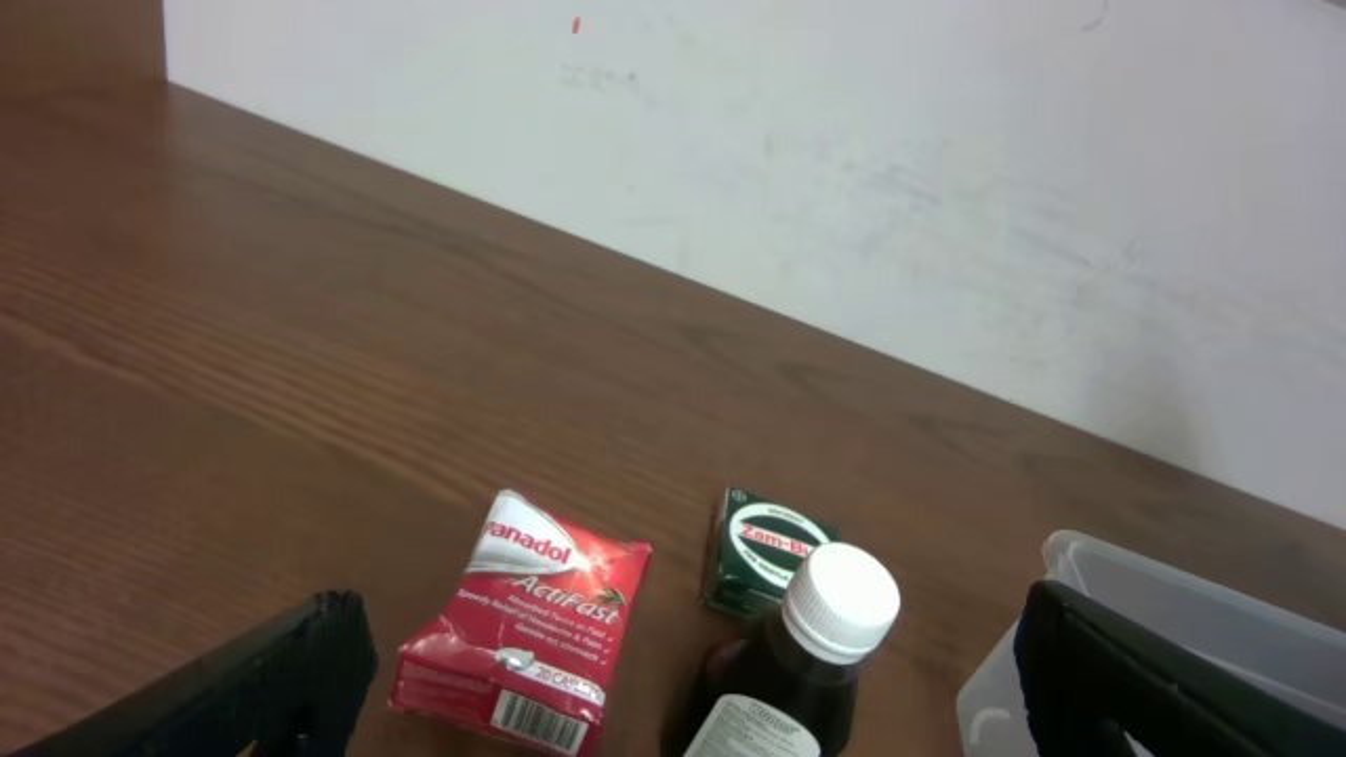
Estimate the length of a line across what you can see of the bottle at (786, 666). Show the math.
Real span: about 4.0 cm
Edge pixels: (737, 639), (853, 703)
Apparent span = sqrt((853 - 737)^2 + (703 - 639)^2) = 132 px
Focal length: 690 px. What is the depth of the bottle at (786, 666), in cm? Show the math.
Depth = focal length * real span / apparent span = 690 * 4.0 / 132 = 20.9 cm
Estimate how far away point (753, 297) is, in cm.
63.1
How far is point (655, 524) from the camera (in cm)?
35.3
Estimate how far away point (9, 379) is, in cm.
30.0
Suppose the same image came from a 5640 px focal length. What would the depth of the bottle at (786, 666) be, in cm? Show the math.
Depth = focal length * real span / apparent span = 5640 * 4.0 / 132 = 170.9 cm
